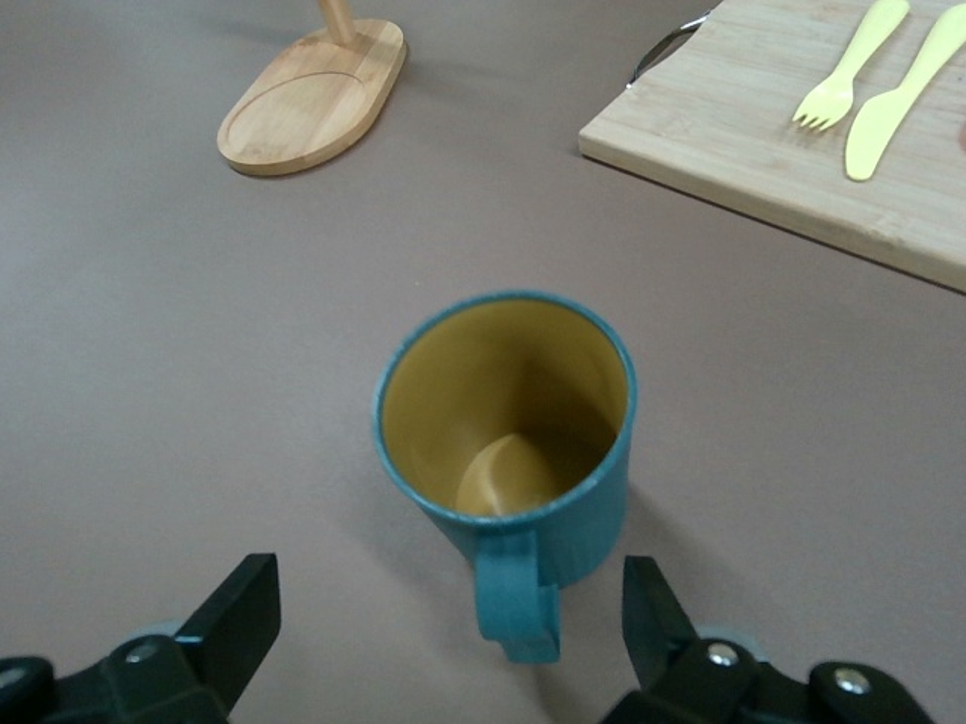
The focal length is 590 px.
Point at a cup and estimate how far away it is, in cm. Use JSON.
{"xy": [504, 403], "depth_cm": 25.2}
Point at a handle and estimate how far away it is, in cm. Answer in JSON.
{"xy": [518, 610], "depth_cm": 15.5}
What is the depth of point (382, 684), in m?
0.229
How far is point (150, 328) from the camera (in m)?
0.374
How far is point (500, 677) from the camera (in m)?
0.222
